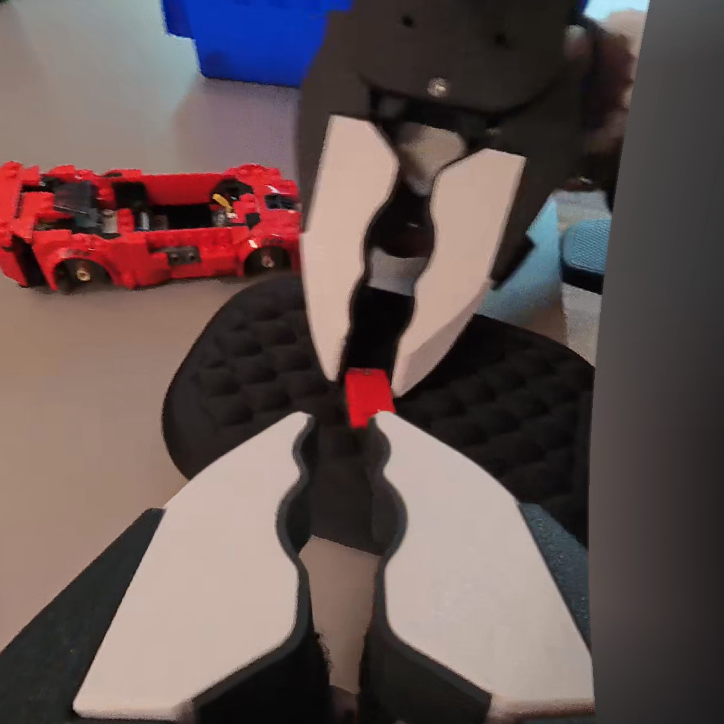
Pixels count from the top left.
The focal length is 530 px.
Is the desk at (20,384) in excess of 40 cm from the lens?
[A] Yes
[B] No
B
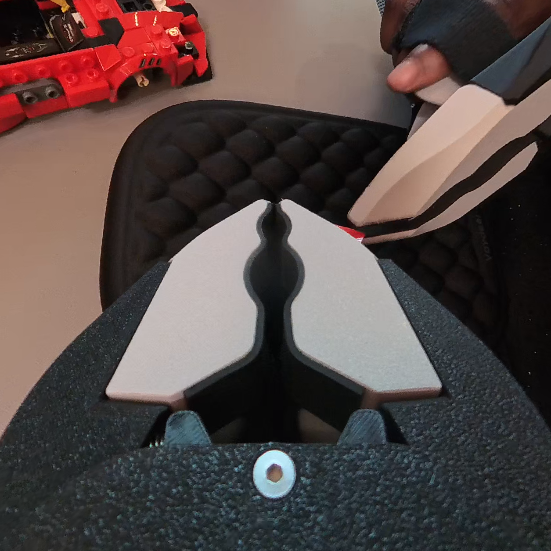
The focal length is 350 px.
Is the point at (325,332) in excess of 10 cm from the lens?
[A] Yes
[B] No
B
